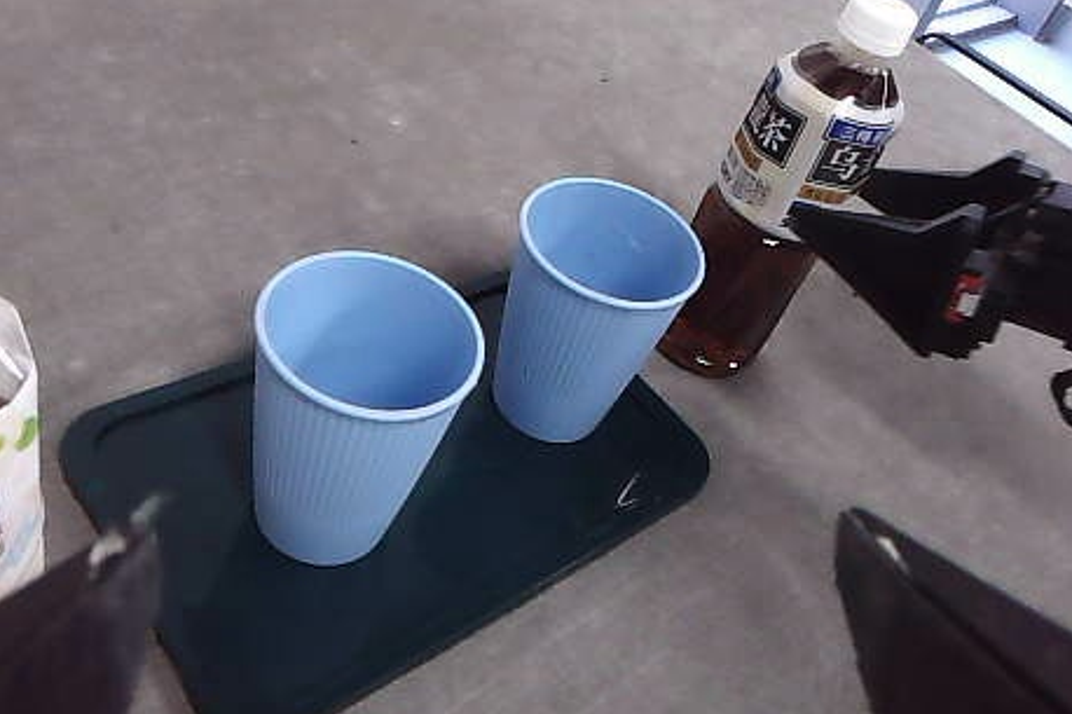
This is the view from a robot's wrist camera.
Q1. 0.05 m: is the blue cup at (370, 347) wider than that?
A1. yes

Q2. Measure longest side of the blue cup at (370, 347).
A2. 0.122 m

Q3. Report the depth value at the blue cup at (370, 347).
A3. 0.430 m

